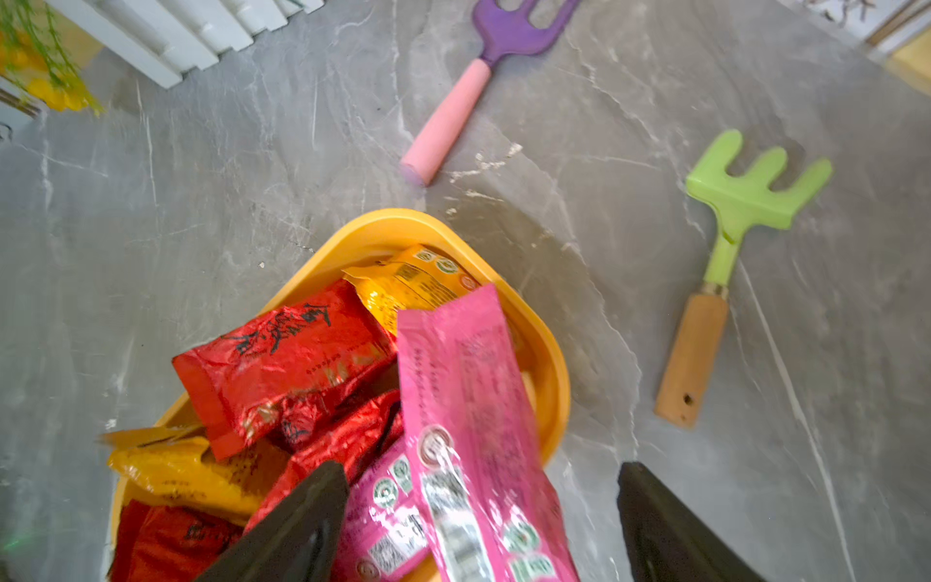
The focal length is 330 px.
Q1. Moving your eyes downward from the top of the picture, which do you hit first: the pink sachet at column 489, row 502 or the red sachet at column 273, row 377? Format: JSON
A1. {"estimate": "the red sachet"}

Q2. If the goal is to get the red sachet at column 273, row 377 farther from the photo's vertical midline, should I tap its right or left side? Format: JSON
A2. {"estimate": "right"}

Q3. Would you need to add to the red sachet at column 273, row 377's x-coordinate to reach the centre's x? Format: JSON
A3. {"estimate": "yes"}

